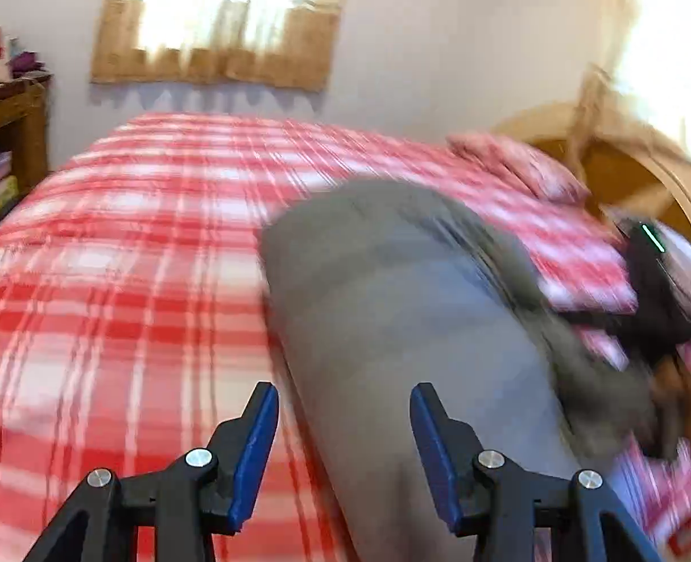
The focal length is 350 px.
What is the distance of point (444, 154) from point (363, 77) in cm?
99.8

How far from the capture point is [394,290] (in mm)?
209

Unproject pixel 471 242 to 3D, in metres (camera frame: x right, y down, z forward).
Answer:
(0.100, -0.031, 0.265)

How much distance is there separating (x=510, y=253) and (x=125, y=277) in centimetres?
35.8

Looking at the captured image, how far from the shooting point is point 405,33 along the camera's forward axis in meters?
1.817

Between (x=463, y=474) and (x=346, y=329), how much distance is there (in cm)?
13.0

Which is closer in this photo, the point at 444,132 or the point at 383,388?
the point at 383,388

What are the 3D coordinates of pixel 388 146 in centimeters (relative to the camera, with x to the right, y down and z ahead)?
(15.7, -48.9, 120.1)

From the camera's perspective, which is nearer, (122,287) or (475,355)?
(475,355)

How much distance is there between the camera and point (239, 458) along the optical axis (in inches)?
2.92

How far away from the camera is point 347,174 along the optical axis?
75.0 centimetres

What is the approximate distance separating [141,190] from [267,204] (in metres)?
0.209

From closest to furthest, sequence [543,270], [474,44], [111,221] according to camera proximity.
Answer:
[111,221] < [543,270] < [474,44]

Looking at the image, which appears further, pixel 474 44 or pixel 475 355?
pixel 474 44

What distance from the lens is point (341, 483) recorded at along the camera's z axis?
153 millimetres

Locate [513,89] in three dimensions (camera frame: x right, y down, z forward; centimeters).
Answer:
(98.8, -113.9, 166.8)

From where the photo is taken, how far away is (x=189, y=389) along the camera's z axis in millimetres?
219

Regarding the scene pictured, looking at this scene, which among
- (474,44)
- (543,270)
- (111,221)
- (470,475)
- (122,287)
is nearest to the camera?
(470,475)

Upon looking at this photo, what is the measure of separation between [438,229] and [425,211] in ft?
0.065

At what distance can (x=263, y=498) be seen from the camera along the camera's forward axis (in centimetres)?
16.8

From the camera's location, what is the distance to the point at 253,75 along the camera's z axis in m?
1.754

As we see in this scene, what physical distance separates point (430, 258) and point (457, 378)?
9.2 cm

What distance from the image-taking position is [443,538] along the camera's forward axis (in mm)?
110
